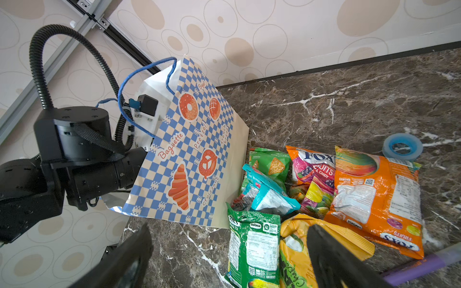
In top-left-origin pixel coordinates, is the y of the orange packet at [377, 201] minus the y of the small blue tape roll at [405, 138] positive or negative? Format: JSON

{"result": "positive"}

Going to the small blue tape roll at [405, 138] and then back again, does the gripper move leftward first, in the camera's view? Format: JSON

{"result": "no"}

